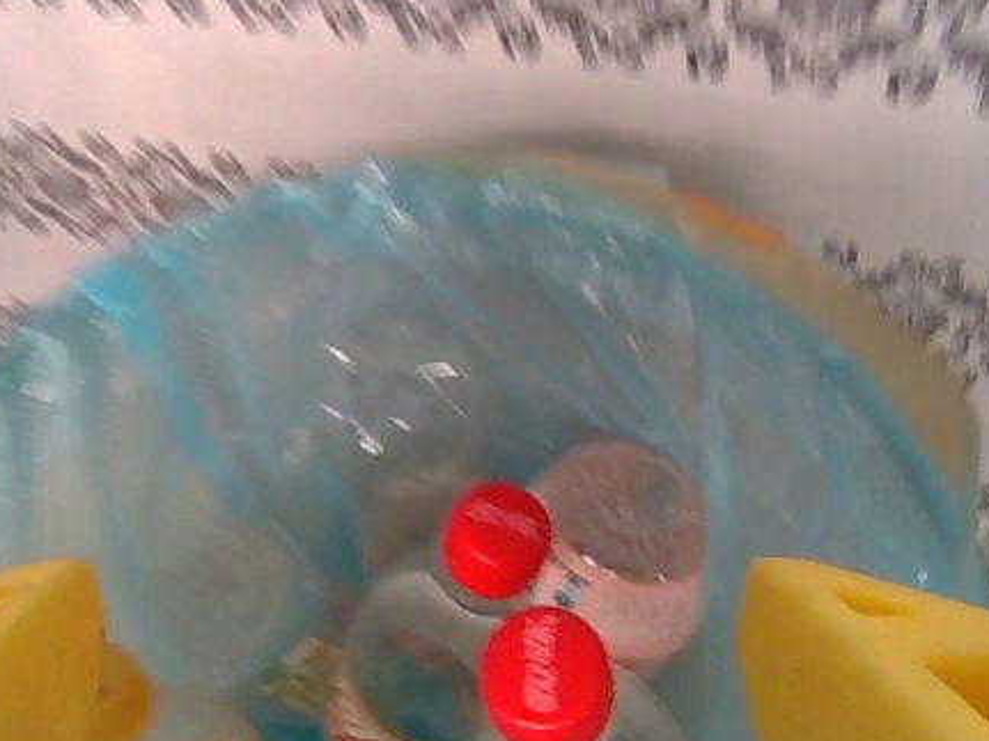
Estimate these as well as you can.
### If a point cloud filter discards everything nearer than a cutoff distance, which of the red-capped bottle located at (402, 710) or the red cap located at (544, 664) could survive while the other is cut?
The red-capped bottle

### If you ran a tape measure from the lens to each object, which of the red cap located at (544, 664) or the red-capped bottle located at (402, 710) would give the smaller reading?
The red cap

